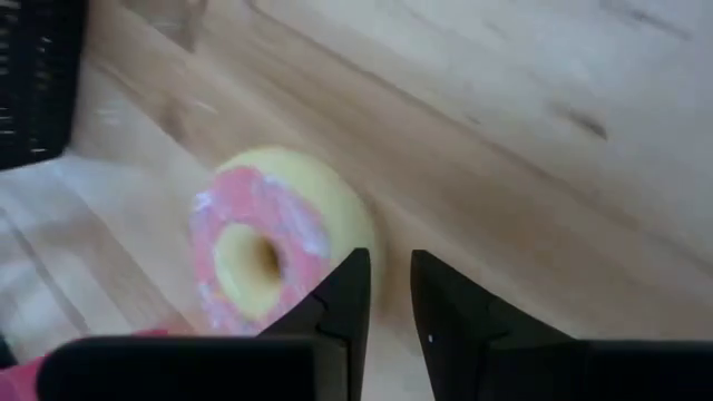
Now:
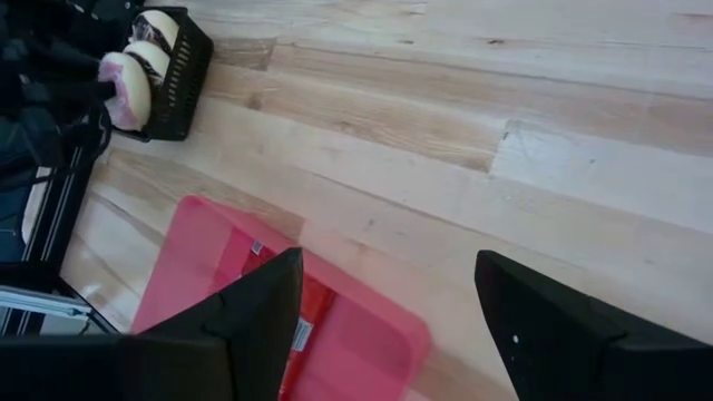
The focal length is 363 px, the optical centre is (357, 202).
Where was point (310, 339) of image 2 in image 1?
out of view
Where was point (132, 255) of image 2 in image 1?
[32, 288]
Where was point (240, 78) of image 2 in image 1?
[143, 48]
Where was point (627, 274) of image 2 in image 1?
out of view
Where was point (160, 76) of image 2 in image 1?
out of view
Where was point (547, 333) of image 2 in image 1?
on the gripper
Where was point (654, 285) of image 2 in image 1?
out of view
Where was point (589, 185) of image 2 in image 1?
out of view
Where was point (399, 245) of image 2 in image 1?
out of view
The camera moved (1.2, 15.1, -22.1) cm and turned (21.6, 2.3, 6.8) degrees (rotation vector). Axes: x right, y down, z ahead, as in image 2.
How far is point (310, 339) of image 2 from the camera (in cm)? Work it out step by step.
Match in image 1: out of view, so can't triangulate
Depth by eye ≈ 32.1 cm
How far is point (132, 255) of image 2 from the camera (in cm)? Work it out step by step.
Match in image 1: (32, 288)
Lens distortion: small
With the camera's turn undone = (32, 288) rotated by (-21.6, -2.3, -6.8) degrees = (-47, 518)
Shift in y = 518 - 255 = 263 px
Pixels from centre = 518 - 202 = 316 px
Depth = (focal length · move down - pixels from centre · move ahead) / shift = (363 · 15.1 - 316 · (-22.1)) / 263 = (5481.3 - (-6983.6)) / 263 = 12464.9 / 263 = 47.4 cm
